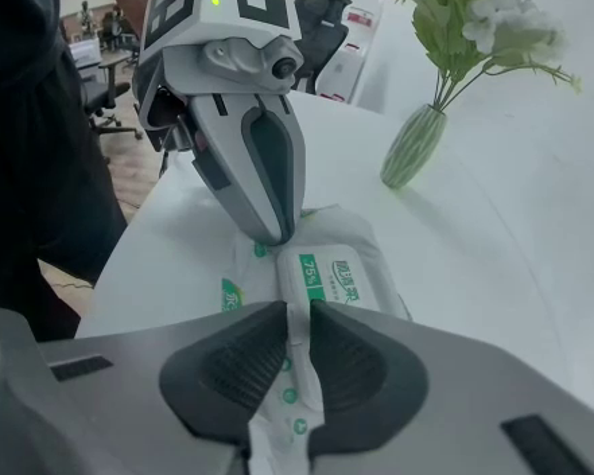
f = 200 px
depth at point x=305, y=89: 48.7in.
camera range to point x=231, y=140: 4.4in.
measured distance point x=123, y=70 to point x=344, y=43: 134.1in.
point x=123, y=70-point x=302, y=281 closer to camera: Point x=302, y=281.
